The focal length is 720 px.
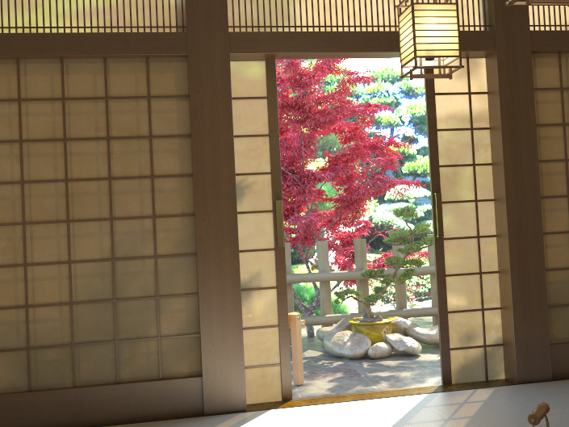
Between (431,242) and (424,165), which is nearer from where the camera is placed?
(431,242)

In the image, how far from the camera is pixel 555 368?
4790 millimetres

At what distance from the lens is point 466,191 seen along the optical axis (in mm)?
4889

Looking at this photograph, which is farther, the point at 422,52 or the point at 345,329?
the point at 345,329

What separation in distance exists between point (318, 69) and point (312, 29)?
87.5 inches

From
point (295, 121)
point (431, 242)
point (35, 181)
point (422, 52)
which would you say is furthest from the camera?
point (295, 121)

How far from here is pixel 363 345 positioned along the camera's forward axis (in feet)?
20.9

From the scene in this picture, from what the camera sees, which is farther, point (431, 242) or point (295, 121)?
point (295, 121)

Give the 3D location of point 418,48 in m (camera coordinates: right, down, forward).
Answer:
(0.60, -0.74, 3.15)

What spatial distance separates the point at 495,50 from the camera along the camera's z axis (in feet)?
15.5

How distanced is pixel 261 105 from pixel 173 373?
1.79 m

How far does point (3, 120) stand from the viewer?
4.40m

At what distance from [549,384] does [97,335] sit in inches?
114

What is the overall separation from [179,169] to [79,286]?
93cm

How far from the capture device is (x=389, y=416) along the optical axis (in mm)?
4136

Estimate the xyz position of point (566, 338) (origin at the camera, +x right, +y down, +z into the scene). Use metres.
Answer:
(1.94, 0.86, 4.85)

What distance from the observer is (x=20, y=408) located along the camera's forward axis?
435cm

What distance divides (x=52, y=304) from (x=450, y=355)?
260 cm

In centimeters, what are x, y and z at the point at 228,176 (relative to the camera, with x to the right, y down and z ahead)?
(-35, -23, 448)

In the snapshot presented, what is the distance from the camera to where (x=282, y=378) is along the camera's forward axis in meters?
4.70

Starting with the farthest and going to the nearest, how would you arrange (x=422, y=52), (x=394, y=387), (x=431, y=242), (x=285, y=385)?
(x=431, y=242) > (x=394, y=387) > (x=285, y=385) > (x=422, y=52)

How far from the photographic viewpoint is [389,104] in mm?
11154

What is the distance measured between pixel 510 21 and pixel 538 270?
169 cm
